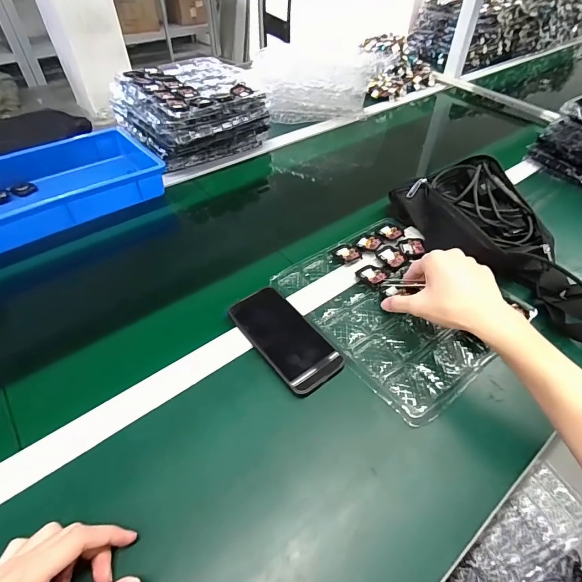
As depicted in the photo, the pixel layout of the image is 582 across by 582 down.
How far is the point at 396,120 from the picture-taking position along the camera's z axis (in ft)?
4.217

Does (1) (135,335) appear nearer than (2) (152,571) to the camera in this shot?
No

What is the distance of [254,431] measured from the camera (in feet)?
1.272

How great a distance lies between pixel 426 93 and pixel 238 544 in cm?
130.2

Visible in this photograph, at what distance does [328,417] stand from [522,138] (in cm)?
112.5

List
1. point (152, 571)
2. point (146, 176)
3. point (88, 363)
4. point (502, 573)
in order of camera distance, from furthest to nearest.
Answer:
1. point (502, 573)
2. point (146, 176)
3. point (88, 363)
4. point (152, 571)

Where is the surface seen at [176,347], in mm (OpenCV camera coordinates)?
(-174, 86, 557)

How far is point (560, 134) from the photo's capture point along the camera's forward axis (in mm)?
766

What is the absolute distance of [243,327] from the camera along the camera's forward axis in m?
0.485

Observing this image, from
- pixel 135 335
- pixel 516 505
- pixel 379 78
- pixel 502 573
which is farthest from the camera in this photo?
pixel 379 78

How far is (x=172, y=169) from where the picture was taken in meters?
0.772

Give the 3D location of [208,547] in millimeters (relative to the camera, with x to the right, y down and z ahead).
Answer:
(-74, 228, 327)

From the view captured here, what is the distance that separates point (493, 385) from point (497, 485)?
4.31 inches

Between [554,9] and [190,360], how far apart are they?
1.916 meters

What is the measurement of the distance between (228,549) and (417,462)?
0.680 ft

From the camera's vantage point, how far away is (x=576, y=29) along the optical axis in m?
1.626

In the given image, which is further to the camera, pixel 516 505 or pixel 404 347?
pixel 516 505

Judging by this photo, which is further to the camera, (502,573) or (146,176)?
(502,573)

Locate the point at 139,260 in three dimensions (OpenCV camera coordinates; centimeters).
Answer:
(-46.1, -9.4, 112.0)

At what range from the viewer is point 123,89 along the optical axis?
802 mm

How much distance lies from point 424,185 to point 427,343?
0.961ft

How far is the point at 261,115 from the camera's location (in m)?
0.834

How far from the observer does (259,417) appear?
0.399m
